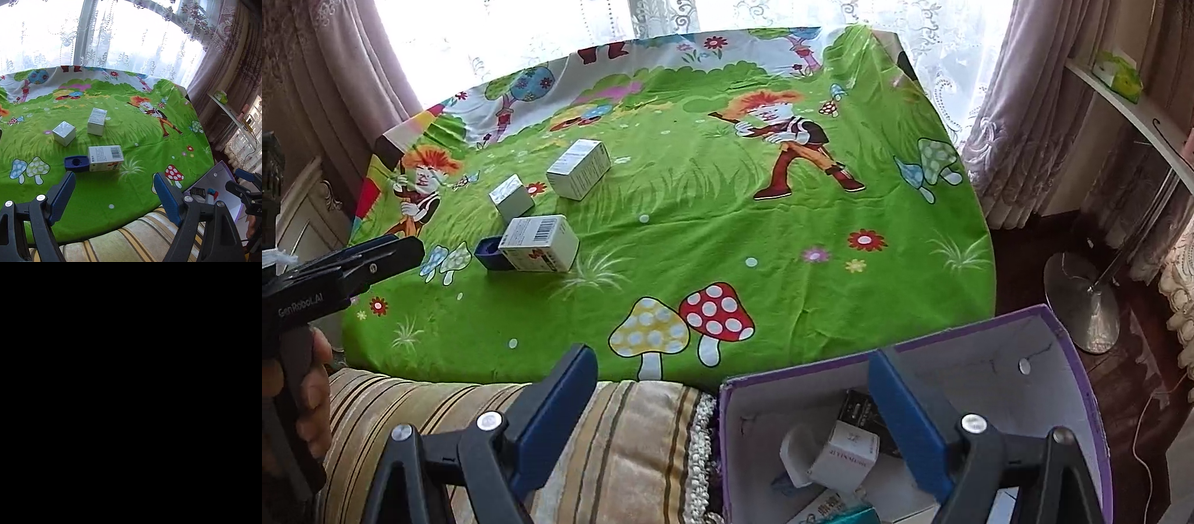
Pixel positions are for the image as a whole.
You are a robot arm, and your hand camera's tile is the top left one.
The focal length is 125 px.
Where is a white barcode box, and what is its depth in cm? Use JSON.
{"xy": [105, 158], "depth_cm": 23.9}
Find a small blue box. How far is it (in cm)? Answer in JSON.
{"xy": [76, 164], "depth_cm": 23.6}
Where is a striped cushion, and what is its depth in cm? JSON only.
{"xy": [136, 239], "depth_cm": 13.8}
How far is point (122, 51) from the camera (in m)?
0.572
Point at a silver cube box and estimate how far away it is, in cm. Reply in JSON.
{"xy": [64, 136], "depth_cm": 26.1}
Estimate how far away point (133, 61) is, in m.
0.633
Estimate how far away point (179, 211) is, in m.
0.061
